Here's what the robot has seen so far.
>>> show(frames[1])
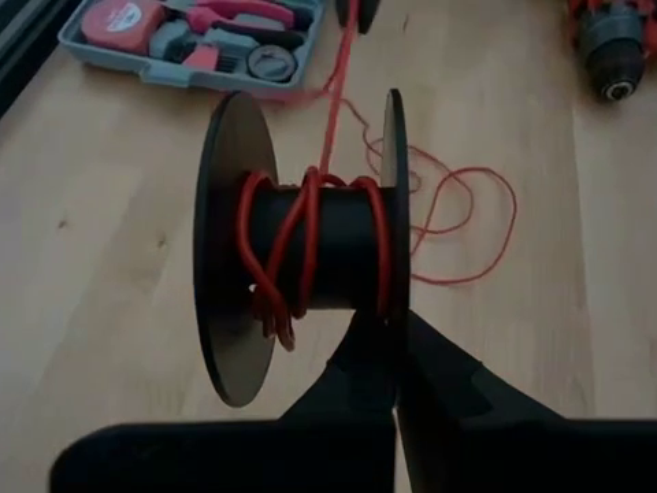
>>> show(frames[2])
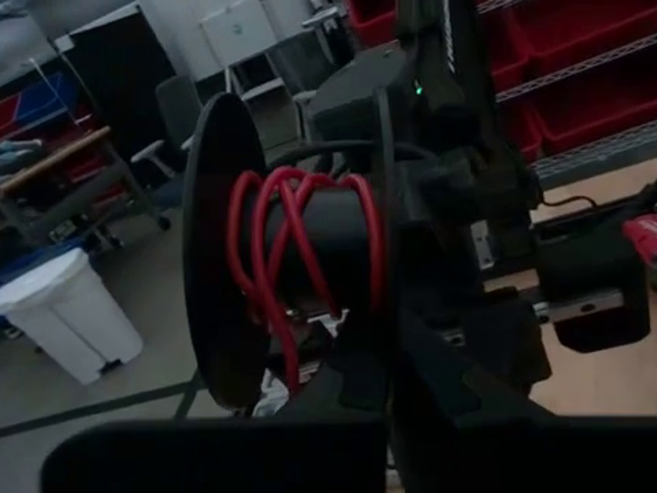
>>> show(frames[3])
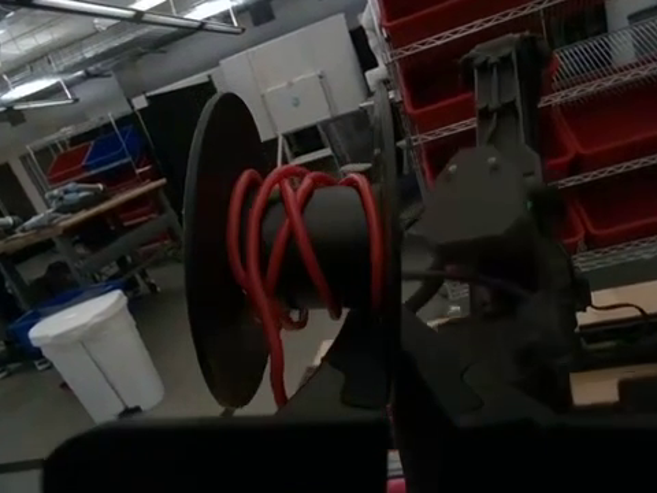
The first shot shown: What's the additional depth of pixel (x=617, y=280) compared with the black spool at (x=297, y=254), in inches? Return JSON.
{"answer_in": 8.6}

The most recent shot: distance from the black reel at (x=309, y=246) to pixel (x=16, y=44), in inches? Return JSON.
{"answer_in": 250.1}

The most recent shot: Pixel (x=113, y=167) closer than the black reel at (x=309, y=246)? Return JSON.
{"answer": false}

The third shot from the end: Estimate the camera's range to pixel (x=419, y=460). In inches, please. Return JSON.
{"answer_in": 3.1}

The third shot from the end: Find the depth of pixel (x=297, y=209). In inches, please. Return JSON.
{"answer_in": 4.3}

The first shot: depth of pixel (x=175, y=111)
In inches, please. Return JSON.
{"answer_in": 15.0}

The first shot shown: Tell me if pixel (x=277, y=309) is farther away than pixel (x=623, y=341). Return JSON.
{"answer": false}

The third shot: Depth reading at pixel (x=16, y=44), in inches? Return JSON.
{"answer_in": 197.2}

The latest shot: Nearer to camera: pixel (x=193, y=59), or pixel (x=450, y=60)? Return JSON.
{"answer": "pixel (x=450, y=60)"}

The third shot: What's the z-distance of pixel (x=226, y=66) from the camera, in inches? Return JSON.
{"answer_in": 192.4}

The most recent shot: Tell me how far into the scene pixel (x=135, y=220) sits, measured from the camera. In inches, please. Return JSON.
{"answer_in": 154.3}

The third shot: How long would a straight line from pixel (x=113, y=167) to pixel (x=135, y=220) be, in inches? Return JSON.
{"answer_in": 42.1}

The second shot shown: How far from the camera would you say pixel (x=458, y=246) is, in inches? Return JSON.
{"answer_in": 8.3}

